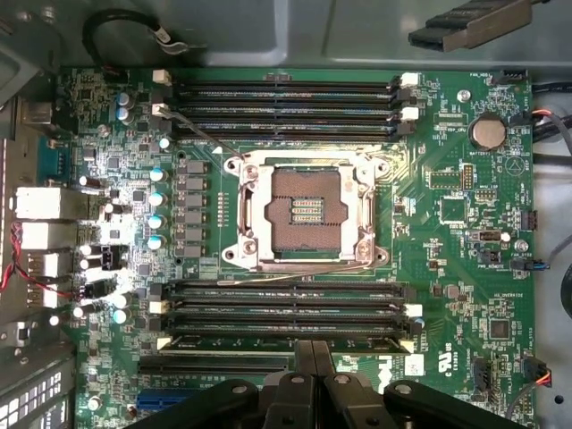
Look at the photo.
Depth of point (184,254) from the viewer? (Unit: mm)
I'd estimate 216 mm.
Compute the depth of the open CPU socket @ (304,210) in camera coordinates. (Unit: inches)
8.6 in or so.
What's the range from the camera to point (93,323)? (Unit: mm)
The depth is 220 mm.
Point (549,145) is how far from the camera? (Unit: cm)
Close to 23.3 cm.
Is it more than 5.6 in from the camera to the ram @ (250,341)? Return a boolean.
true
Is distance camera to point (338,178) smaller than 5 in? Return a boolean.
false
